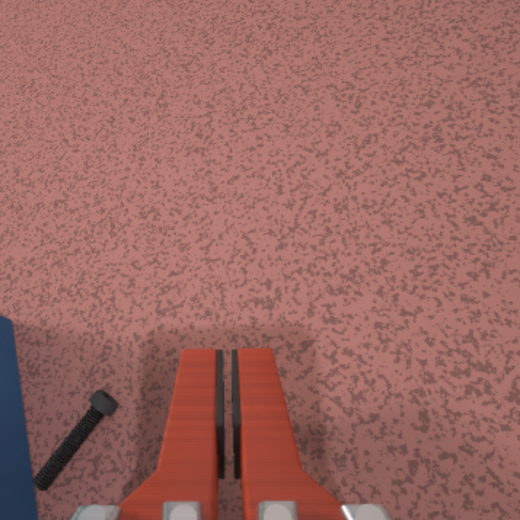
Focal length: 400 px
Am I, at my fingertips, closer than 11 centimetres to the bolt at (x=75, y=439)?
yes
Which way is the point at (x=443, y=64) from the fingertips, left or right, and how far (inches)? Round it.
right: 4
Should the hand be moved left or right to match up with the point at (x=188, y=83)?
left
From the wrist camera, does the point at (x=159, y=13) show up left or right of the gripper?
left
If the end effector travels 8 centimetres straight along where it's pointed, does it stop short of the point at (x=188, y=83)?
yes
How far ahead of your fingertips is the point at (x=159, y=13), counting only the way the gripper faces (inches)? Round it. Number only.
8
